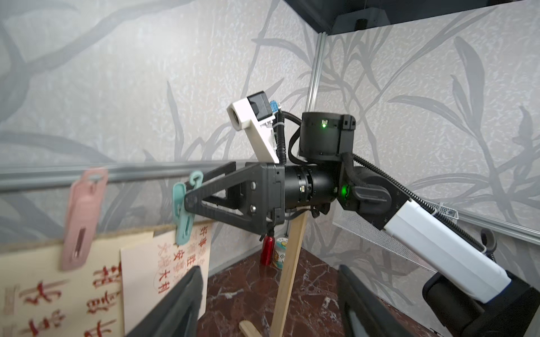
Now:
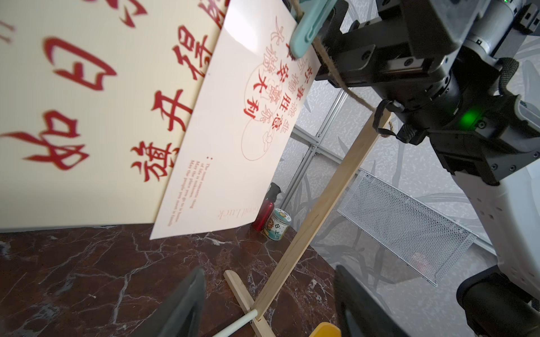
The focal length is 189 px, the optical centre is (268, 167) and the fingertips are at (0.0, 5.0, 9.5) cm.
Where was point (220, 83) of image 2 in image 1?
[134, 296]
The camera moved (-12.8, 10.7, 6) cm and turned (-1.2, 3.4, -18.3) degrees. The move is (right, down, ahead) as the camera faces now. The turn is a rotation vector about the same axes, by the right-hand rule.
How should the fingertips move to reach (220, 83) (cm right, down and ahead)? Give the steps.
In image 1: (134, 296)
Lens distortion: small, but non-square pixels can throw off triangulation
Depth by eye ≈ 11.3 cm
Right of the camera ≈ -2.9 cm
Down from the camera ≈ -4.7 cm
From the fingertips = (right, down, depth) − fingertips = (-2.9, -4.7, 11.3) − (0.0, 5.0, 9.5) = (-2.9, -9.7, 1.8) cm
Between the fingers? no
